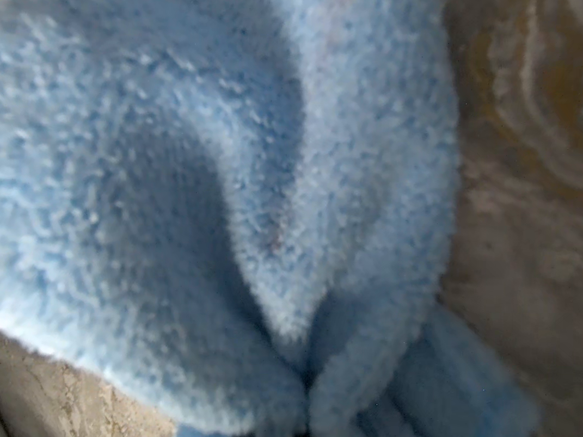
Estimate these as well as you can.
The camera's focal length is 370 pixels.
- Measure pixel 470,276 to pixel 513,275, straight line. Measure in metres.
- 0.007 meters
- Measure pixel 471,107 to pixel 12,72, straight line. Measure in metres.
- 0.076 meters
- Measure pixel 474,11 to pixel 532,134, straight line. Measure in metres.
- 0.022 meters
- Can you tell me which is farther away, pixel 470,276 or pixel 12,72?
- pixel 470,276
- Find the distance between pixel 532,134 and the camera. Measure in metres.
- 0.063 meters
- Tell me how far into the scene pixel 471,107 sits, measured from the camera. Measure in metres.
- 0.066 meters
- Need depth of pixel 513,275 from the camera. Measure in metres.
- 0.069 meters
